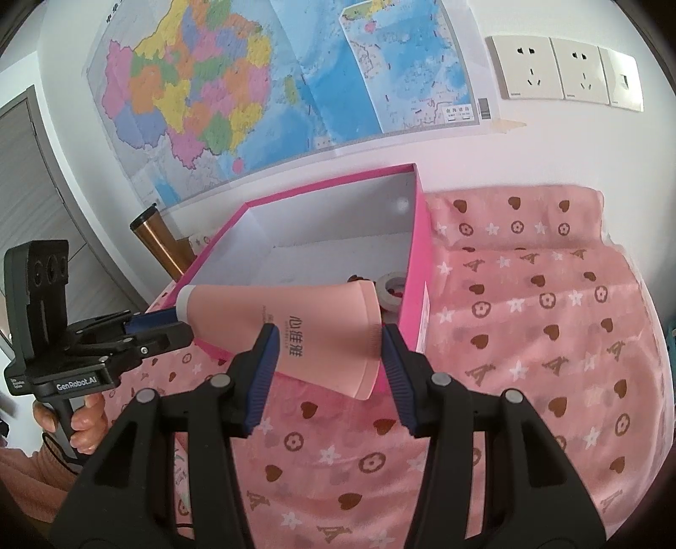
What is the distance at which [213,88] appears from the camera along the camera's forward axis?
34.2 cm

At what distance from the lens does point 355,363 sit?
0.12 metres

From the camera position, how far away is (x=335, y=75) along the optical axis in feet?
0.91

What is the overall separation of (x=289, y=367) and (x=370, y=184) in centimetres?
27.5

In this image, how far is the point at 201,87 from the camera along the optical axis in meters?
0.34

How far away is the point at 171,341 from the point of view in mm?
152

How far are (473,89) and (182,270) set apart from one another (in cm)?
68.4

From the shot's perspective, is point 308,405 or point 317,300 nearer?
point 317,300

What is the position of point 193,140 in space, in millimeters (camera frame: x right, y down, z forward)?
(-275, -257, 438)

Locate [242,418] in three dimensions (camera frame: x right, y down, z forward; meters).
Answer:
(-0.025, 0.045, 0.063)

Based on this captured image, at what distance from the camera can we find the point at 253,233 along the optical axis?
445 millimetres

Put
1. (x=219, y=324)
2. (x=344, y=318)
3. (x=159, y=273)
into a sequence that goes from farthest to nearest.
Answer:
(x=159, y=273), (x=219, y=324), (x=344, y=318)

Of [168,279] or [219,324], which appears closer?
[219,324]

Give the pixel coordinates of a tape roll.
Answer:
(391, 292)

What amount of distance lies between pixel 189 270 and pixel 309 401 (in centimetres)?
23.5

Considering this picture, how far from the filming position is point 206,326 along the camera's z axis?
0.17m

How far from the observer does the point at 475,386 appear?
0.587 ft

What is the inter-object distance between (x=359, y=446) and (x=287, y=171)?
404 millimetres
